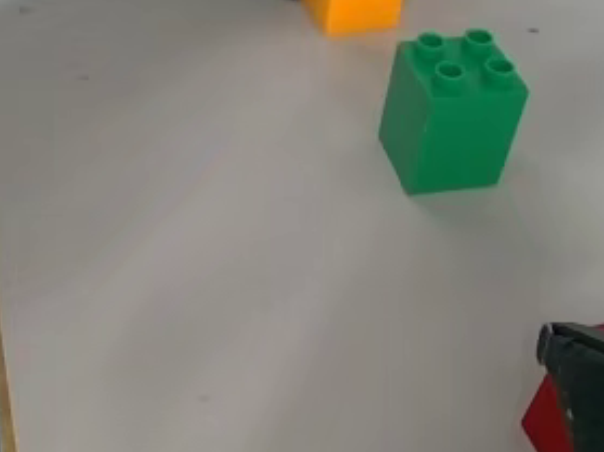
width of the green cube at <455, 98> (mm) ... 42
